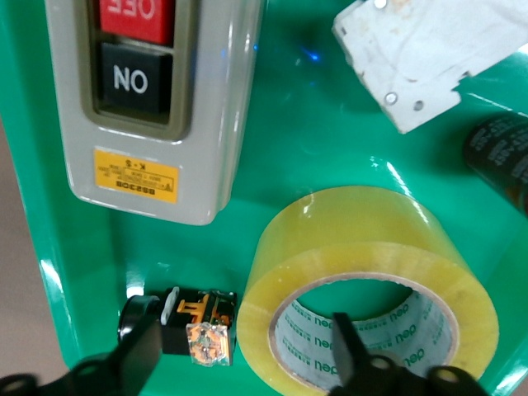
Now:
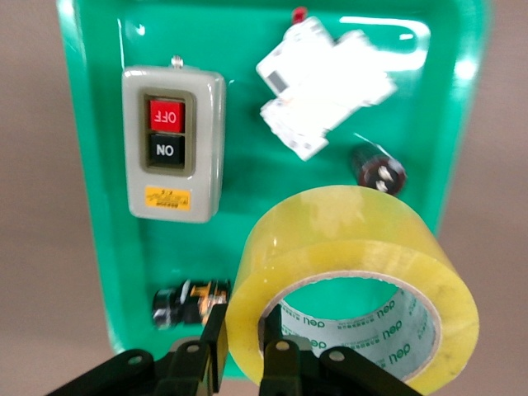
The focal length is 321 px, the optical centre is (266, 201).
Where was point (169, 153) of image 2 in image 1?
[139, 87]
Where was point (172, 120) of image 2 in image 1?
[147, 14]
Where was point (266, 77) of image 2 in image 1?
out of view
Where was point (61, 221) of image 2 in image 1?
out of view
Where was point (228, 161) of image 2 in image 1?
[254, 117]
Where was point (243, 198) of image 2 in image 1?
[272, 181]
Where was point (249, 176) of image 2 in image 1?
[287, 146]
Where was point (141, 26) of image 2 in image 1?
out of view
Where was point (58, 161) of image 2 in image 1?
out of view
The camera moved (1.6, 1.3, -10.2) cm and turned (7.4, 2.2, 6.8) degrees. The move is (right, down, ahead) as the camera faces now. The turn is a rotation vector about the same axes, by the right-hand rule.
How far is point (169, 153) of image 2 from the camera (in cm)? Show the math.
Same point in image 1: (139, 87)
Lens distortion: small
With the camera's turn undone = (139, 87) rotated by (-7.4, -2.2, -6.8) degrees = (119, 146)
Parallax in x = 119 − 169 = -50 px
Pixels from centre = 119 − 266 = -147 px
Depth = (focal length × move right − pixels from centre × move ahead) ÷ parallax = (321 × 1.6 − (-147) × (-10.2)) ÷ (-50) = (513.6 − 1499.4) ÷ (-50) = -985.8 ÷ (-50) = 19.7 cm
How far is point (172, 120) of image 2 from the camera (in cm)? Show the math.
Same point in image 1: (147, 14)
Lens distortion: small
With the camera's turn undone = (147, 14) rotated by (-7.4, -2.2, -6.8) degrees = (122, 78)
Parallax in x = 122 − 172 = -50 px
Pixels from centre = 122 − 266 = -144 px
Depth = (focal length × move right − pixels from centre × move ahead) ÷ parallax = (321 × 1.6 − (-144) × (-10.2)) ÷ (-50) = (513.6 − 1468.8) ÷ (-50) = -955.2 ÷ (-50) = 19.1 cm
